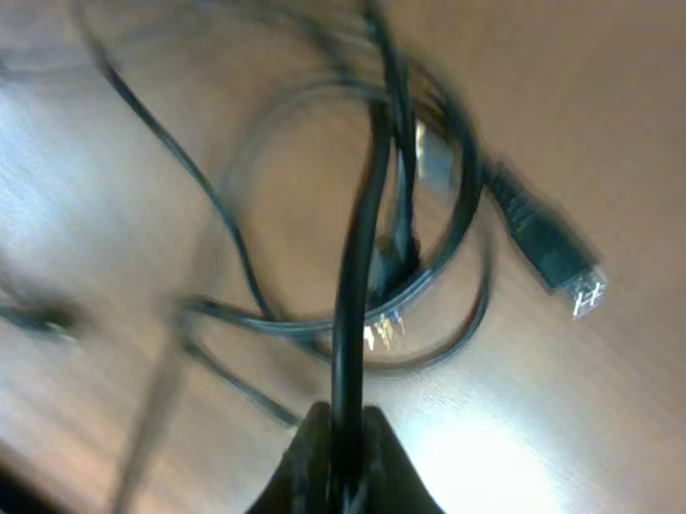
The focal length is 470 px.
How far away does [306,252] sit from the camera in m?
0.264

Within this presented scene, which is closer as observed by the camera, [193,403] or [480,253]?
[480,253]

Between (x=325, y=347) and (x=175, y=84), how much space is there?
0.170 metres

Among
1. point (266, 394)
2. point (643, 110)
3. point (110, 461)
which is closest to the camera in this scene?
point (643, 110)

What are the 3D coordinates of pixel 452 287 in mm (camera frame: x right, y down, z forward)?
(61, 17, 257)

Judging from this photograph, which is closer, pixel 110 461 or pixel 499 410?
pixel 499 410

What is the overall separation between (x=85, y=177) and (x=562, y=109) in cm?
26.7

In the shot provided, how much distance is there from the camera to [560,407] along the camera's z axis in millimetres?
261

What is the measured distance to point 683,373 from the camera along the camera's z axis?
24.9 cm

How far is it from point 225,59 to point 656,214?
242mm

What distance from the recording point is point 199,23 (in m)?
0.247

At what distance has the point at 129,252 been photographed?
0.911 ft

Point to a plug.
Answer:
(558, 264)

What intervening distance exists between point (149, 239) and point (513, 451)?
0.815 feet

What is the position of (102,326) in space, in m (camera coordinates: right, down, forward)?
(-0.150, 0.043, 0.289)

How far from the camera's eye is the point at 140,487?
0.309m

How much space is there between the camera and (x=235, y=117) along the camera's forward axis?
25.5 centimetres

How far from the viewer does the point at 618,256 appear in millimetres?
243
